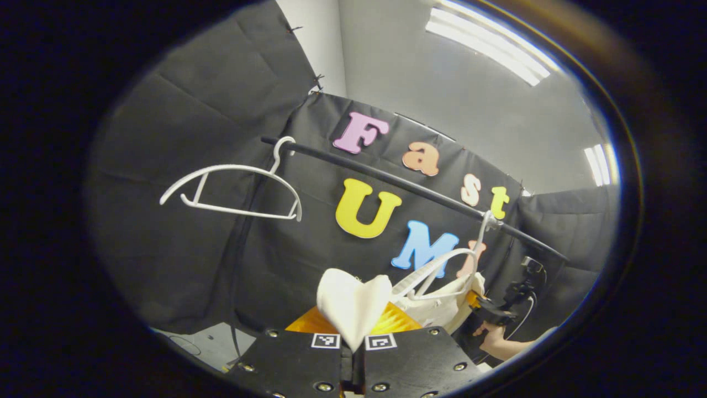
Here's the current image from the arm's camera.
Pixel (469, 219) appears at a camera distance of 919 mm.
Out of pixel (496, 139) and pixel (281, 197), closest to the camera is pixel (281, 197).
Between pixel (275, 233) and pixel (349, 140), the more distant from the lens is pixel (349, 140).
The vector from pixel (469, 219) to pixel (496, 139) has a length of 2062 mm.
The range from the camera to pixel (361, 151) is 986 mm.
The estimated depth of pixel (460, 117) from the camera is 1928 mm.
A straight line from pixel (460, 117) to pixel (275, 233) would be 2738 mm long.
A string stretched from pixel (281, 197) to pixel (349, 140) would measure 539 mm.
